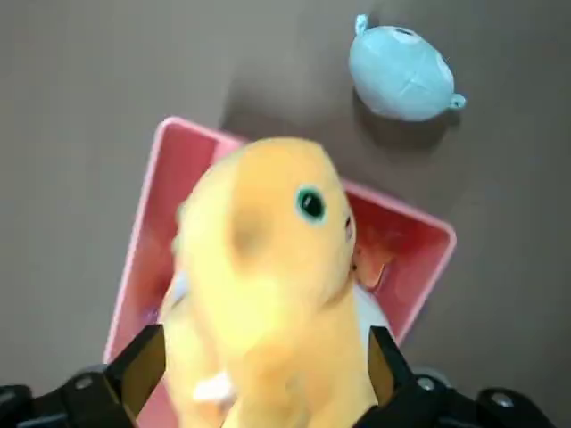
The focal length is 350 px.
* **the pink box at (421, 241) sideways correction:** right: 124 mm
